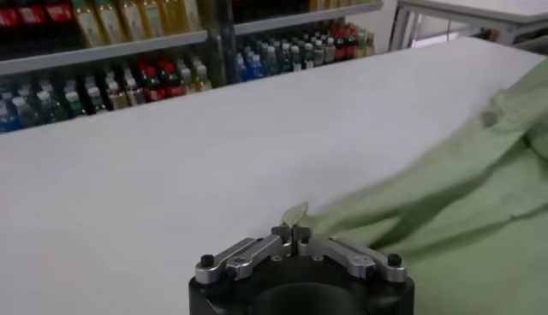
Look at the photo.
Prompt: If you stretched a string from point [99, 20] straight to the shirt at pixel [462, 189], how long would it be? No need to be exact. Spell it out.
Response: one hundred seventeen centimetres

Prompt: Compared with point [394, 229], is point [466, 114] closer to the camera? (Y/N)
Response: N

Prompt: does point [135, 169] exceed 80 centimetres in distance from the camera
(Y/N)
Response: N

Prompt: Looking at this photo, is point [104, 277] farther from the camera than the shirt at pixel [462, 189]? (Y/N)
Response: N

Prompt: Depth to point [218, 213], please. No need to be exact. Spell it out.
Response: thirty-two centimetres

Prompt: What distance is point [99, 20] from the camera at? No need to be exact. Spell it out.
Response: ninety-seven centimetres

Prompt: depth from camera for point [143, 254]
No need to be exact. Spell it out.
Response: twenty-eight centimetres

